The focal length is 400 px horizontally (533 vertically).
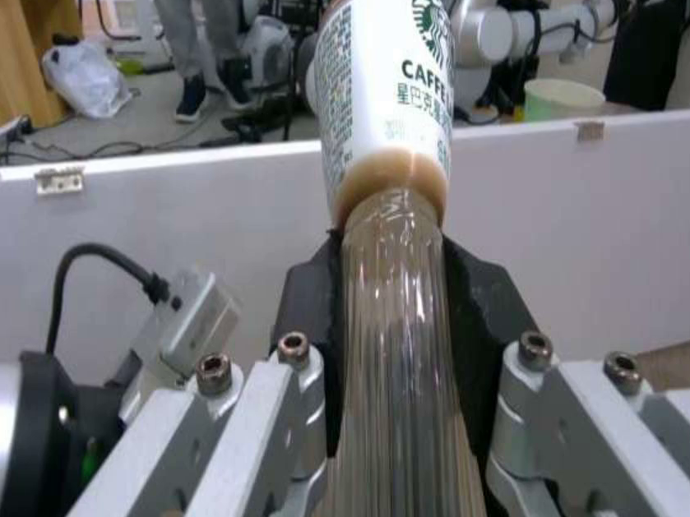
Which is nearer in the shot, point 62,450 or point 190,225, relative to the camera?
point 62,450

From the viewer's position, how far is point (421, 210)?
10.9 cm

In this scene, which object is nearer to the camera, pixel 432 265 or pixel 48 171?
pixel 432 265

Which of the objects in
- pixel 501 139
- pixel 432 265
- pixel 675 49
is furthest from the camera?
pixel 675 49

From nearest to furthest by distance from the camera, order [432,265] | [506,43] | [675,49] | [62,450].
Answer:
[432,265] < [62,450] < [506,43] < [675,49]

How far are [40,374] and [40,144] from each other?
197.4 centimetres

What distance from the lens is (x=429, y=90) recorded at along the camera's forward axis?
11.8 cm

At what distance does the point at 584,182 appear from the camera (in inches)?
23.83

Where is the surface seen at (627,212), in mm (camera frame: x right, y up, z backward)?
(472, 58, -653)

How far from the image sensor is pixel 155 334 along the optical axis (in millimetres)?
212

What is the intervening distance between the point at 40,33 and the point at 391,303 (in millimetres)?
2527

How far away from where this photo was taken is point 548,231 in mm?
627

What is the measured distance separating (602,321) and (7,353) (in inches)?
36.98

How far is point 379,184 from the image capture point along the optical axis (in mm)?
111

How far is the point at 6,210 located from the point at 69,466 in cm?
36.6

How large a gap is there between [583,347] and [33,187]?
88.4cm

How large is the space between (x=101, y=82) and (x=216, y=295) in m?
2.13

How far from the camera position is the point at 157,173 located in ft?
1.48

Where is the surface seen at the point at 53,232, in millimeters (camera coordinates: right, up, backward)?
(-324, 22, -451)

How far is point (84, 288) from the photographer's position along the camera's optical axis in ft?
1.59

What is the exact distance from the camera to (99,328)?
1.664 ft

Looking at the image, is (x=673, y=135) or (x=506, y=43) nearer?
(x=673, y=135)

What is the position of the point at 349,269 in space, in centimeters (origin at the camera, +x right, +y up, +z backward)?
(0.1, -0.2, -10.9)
